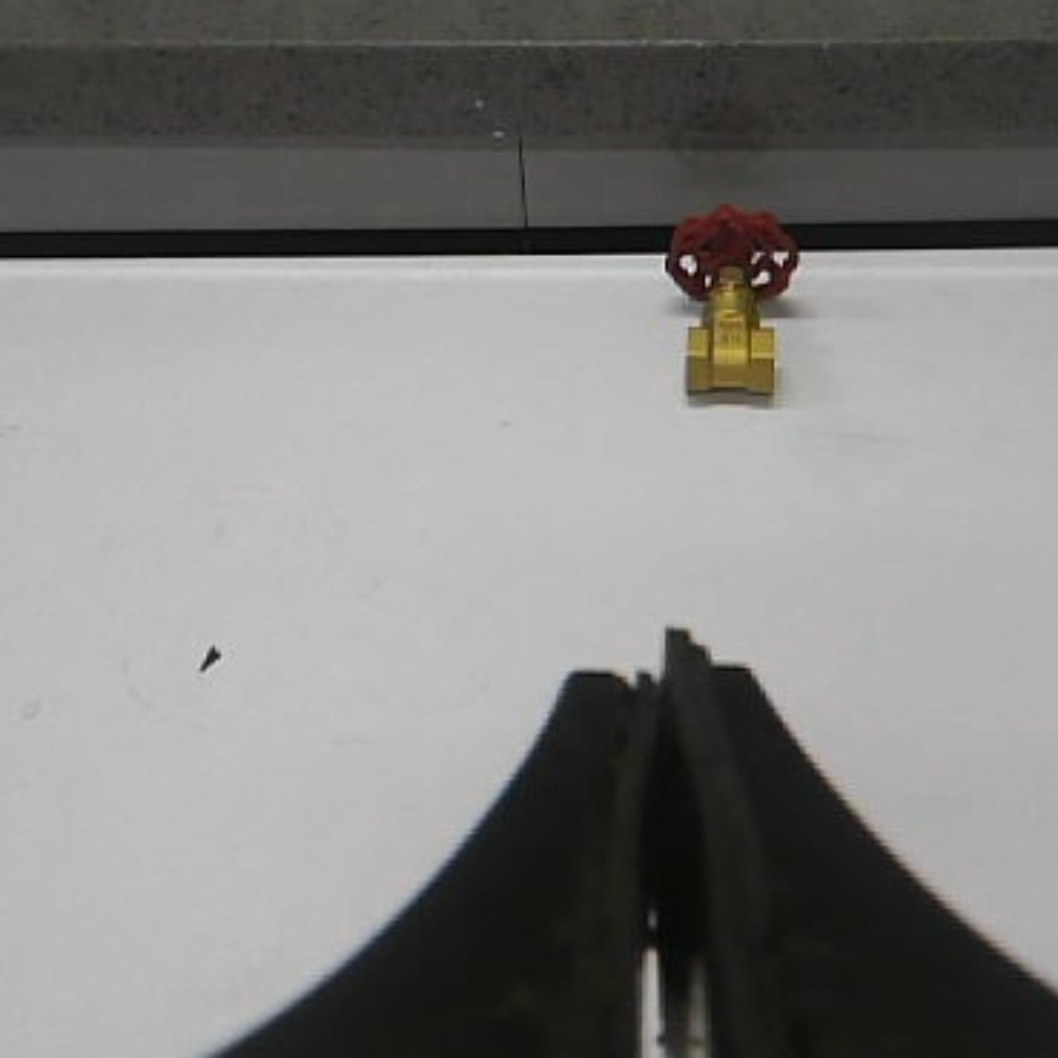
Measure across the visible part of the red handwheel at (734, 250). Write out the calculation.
Real span: about 5.1 cm
Edges: (668, 254), (794, 248)
Span in the image = sqrt((794 - 668)^2 + (254 - 248)^2) = 126 px
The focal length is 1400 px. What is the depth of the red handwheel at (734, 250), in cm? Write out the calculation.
Depth = focal length * real span / span in the image = 1400 * 5.1 / 126 = 56.7 cm
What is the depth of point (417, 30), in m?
0.564
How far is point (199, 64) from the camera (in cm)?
56.3
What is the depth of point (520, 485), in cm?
50.3
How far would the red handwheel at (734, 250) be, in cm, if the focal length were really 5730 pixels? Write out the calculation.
Depth = focal length * real span / span in the image = 5730 * 5.1 / 126 = 231.9 cm
